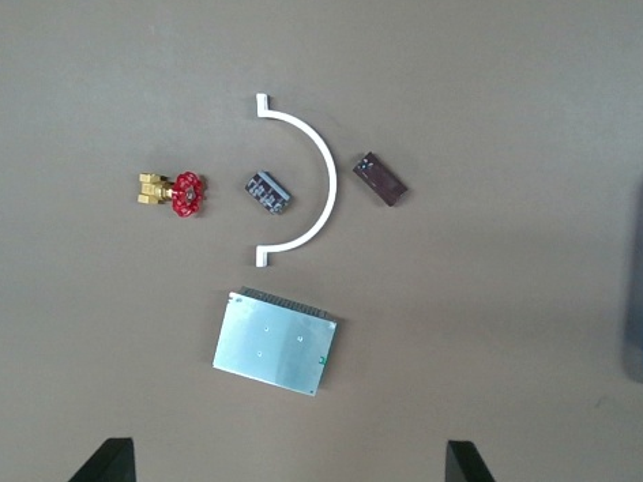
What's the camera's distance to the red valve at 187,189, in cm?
60.5 cm

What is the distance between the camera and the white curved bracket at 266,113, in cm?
59.5 cm

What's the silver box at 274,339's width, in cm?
13.2 cm

